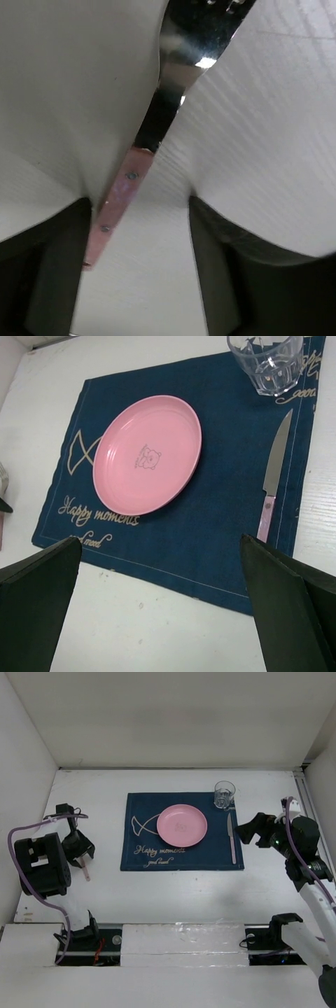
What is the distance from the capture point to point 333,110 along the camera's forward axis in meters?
0.111

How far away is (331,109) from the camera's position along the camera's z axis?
110mm

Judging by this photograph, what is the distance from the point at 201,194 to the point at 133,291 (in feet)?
0.421

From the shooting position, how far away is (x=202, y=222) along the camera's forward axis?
0.108m

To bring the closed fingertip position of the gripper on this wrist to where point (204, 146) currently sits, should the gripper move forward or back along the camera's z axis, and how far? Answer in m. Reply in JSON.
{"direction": "back", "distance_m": 0.028}

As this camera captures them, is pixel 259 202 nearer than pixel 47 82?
No

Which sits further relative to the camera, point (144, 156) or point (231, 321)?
point (144, 156)

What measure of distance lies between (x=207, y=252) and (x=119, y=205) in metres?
0.060

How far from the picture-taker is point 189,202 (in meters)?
0.142

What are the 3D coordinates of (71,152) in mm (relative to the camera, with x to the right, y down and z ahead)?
(-43, -7, 119)

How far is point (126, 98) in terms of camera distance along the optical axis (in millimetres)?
101

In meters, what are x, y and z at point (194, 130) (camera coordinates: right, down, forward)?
(0.011, -0.016, 0.114)

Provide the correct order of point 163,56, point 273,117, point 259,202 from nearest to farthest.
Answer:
point 163,56 → point 273,117 → point 259,202

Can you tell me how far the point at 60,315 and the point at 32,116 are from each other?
0.250ft

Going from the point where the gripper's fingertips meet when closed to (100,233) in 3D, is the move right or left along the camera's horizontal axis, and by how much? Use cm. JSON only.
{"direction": "left", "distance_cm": 2.4}

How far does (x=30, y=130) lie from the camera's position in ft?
0.363

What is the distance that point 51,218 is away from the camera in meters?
0.105

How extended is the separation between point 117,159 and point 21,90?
0.047 metres

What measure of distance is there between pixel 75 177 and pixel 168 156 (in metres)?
0.047

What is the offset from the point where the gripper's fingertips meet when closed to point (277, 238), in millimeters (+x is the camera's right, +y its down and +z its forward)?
(84, 26, 25)

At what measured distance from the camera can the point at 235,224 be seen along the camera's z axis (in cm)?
10.2

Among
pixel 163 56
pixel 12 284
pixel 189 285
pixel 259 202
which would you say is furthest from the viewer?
pixel 189 285

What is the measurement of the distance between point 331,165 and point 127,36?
0.352 feet

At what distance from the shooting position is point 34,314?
7.3 cm

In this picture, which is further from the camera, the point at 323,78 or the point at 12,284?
the point at 323,78

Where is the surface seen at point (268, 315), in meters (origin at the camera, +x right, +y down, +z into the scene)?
(0.021, 0.030, 0.057)

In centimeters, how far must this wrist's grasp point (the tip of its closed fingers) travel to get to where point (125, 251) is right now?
4.9
